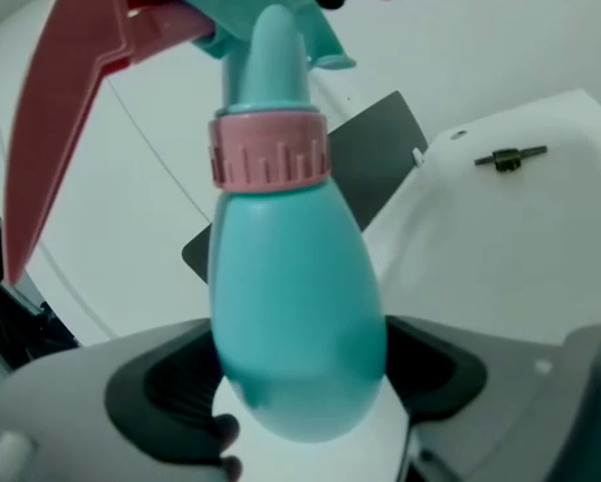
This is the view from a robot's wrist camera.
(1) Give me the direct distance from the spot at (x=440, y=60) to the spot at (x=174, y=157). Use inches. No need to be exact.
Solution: 39 inches
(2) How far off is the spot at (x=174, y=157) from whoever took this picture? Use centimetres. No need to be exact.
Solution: 49 centimetres
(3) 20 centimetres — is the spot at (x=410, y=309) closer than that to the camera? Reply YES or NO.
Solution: NO
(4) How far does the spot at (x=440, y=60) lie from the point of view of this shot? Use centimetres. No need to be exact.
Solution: 44 centimetres
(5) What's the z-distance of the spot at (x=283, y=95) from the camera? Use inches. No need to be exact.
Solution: 2 inches
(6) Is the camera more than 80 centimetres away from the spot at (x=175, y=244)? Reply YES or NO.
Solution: NO
